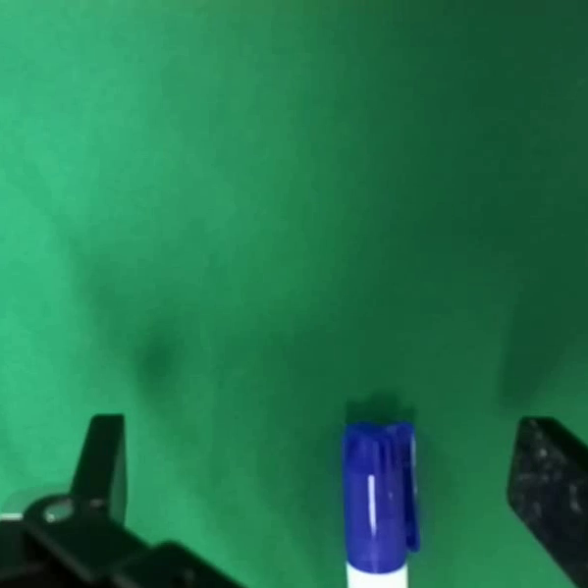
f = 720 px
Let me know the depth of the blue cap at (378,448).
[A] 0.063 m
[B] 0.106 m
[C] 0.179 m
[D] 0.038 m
[C]
